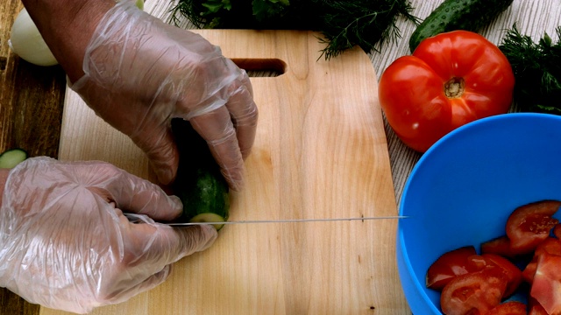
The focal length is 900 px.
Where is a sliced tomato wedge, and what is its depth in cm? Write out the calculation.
Location: (503, 266)
Edge pixels: (474, 255), (521, 283)
Apparent span = sqrt((521 - 474)**2 + (283 - 255)**2) = 55 px
True span ~ 3.8 cm
Depth = focal length * true span / apparent span = 900 * 3.8 / 55 = 62.2 cm
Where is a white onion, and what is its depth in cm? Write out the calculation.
Location: (29, 41)
Edge pixels: (15, 20), (45, 65)
Apparent span = sqrt((45 - 15)**2 + (65 - 20)**2) = 54 px
True span ~ 4.3 cm
Depth = focal length * true span / apparent span = 900 * 4.3 / 54 = 71.7 cm
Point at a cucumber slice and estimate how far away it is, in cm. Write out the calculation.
Location: (209, 220)
Edge pixels: (193, 217), (224, 221)
Apparent span = sqrt((224 - 193)**2 + (221 - 217)**2) = 31 px
True span ~ 2.3 cm
Depth = focal length * true span / apparent span = 900 * 2.3 / 31 = 66.8 cm
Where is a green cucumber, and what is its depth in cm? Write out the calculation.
Location: (198, 178)
Edge pixels: (181, 119), (216, 228)
Apparent span = sqrt((216 - 181)**2 + (228 - 119)**2) = 114 px
True span ~ 8.3 cm
Depth = focal length * true span / apparent span = 900 * 8.3 / 114 = 65.5 cm
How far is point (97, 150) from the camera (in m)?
0.70
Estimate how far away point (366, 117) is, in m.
0.71
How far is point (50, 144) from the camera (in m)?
0.73
